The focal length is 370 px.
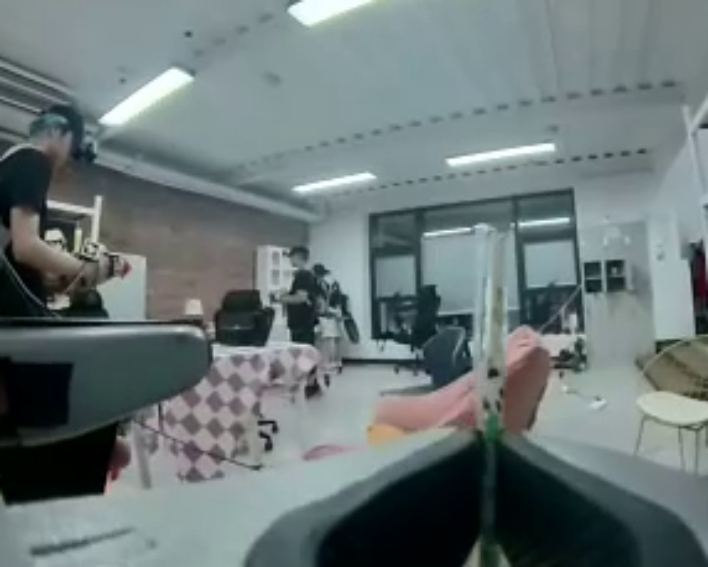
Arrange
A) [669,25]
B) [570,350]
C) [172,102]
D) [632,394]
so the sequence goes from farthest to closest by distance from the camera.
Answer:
[570,350] → [172,102] → [632,394] → [669,25]

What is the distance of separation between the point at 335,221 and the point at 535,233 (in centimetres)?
296.1

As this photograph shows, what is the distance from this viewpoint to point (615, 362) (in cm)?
375.5

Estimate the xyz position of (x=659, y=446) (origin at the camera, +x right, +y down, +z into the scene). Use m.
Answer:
(1.719, 1.064, 1.635)

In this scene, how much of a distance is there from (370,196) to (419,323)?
1.970 metres

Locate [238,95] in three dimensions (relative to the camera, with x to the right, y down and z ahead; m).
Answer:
(-1.120, -1.640, 3.264)

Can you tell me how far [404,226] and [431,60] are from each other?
2731mm

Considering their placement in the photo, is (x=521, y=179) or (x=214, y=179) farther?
(x=214, y=179)

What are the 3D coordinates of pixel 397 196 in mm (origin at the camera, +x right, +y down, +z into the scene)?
(583, -1237, 5270)

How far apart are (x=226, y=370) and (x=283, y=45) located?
7.349 ft

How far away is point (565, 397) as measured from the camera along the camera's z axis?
9.796 ft

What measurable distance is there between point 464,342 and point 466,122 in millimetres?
2404

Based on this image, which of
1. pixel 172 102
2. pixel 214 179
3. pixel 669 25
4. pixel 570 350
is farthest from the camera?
pixel 214 179

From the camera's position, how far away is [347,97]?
10.707ft

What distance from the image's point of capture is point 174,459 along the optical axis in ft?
4.911

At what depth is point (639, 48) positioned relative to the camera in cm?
190.4

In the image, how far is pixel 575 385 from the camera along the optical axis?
3.299 metres

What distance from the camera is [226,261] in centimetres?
519.1

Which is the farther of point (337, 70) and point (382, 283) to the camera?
point (382, 283)

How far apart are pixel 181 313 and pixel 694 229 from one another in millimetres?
6355

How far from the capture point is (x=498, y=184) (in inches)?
178.10

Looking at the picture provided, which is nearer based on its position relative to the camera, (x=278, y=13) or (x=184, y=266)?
(x=278, y=13)

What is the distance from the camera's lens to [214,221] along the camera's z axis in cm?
506.0
